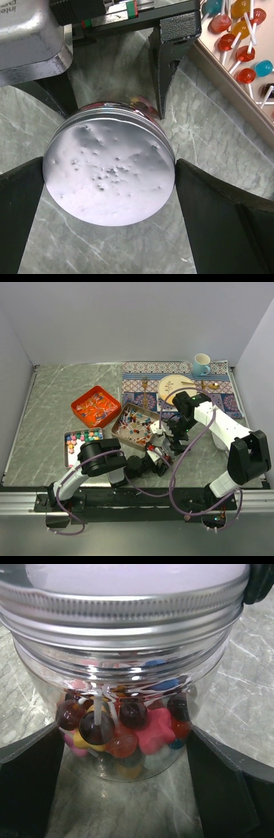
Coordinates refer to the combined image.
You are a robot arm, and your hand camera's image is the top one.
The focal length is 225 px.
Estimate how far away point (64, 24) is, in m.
0.071
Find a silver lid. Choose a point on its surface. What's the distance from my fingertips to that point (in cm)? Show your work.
Where the fingertips would meet: pixel (108, 163), depth: about 14.9 cm
Silver lid: pixel (109, 177), depth: about 13.7 cm
Ahead = object depth - fingertip depth = 13.7 - 14.9 = -1.2 cm
Right of the fingertips: about 0.1 cm
Down from the fingertips: about 0.7 cm
Total distance = sqrt(ahead^2 + right^2 + down^2) = sqrt((-1.2)^2 + 0.1^2 + 0.7^2) = 1.4 cm
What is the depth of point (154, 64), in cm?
16.3
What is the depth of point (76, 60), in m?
0.224
